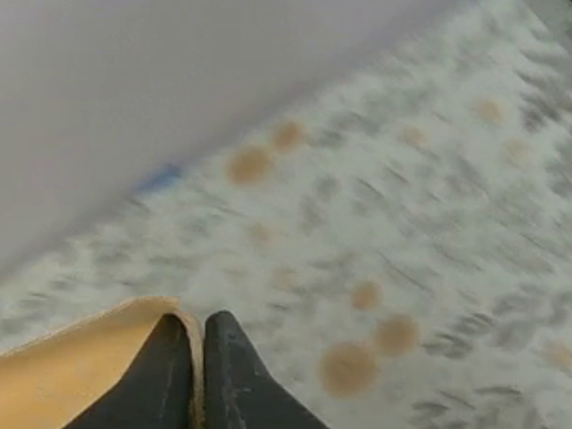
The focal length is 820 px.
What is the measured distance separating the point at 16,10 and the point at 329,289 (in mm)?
295

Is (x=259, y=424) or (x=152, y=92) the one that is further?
(x=152, y=92)

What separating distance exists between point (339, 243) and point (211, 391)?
51.8 cm

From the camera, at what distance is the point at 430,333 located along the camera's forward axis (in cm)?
56.1

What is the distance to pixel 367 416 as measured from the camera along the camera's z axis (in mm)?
550

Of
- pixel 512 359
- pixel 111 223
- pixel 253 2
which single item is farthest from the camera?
pixel 111 223

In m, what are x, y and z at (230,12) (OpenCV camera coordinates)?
(-0.043, -0.151, 0.616)

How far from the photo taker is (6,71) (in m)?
0.58

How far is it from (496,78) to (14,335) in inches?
17.81

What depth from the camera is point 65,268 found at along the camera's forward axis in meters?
0.72

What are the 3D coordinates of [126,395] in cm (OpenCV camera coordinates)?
(-2.0, 2.3, 10.0)

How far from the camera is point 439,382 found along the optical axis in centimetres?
54.2

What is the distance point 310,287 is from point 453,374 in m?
0.12

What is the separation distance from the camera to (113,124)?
658 millimetres

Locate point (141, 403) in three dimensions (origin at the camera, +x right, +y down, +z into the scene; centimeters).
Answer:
(-1.8, 2.3, 9.7)

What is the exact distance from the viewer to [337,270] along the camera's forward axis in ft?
2.00

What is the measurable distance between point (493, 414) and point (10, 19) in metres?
0.41

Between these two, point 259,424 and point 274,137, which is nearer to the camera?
point 259,424

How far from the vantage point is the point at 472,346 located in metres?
0.55

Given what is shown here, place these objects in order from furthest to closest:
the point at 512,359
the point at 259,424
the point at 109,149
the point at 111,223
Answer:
the point at 111,223
the point at 109,149
the point at 512,359
the point at 259,424

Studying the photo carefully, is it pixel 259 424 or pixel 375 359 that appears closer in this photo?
pixel 259 424

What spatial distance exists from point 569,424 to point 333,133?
28.5cm

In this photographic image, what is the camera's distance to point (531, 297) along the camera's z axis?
1.795 ft
